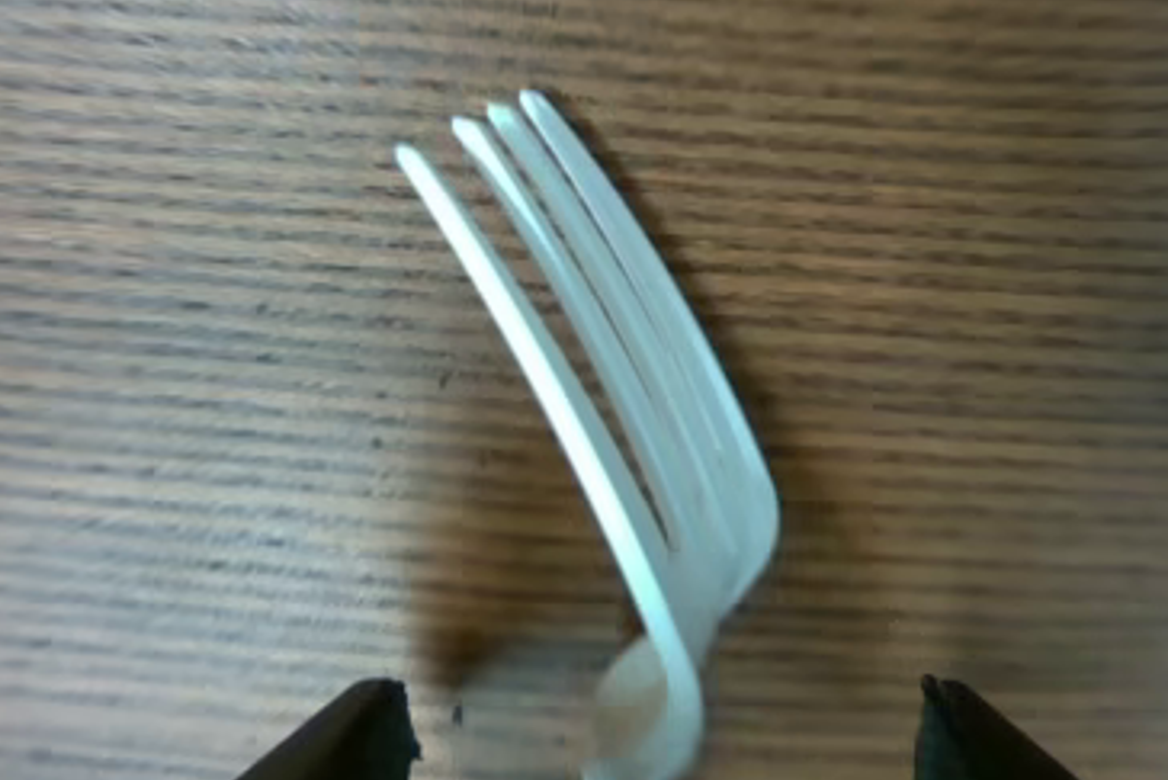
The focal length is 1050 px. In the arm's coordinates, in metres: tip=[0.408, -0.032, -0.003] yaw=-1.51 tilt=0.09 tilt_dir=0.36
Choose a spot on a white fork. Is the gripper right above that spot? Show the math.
White fork: at (691, 531)
Spot straight below the gripper: (660, 685)
Offset right in the picture ≈ 0.003 m
Offset up in the picture ≈ 0.017 m
Picture right, in the arm's axes = (cos(yaw), sin(yaw)) = (cos(-1.51), sin(-1.51)) = (0.061, -0.998)
Picture up, in the arm's axes = (-sin(yaw), cos(yaw)) = (0.998, 0.061)
Move = offset right * picture right + offset up * picture up = 0.003 * (0.061, -0.998) + 0.017 * (0.998, 0.061) = (0.017, -0.002) m
Target = tip + move = (0.408, -0.032) + (0.017, -0.002) = (0.425, -0.034) m
Length of the move = sqrt(0.017^2 + (-0.002)^2) = 0.017 m
Lined up (within 0.02 m)? 0.017 < 0.02, so yes
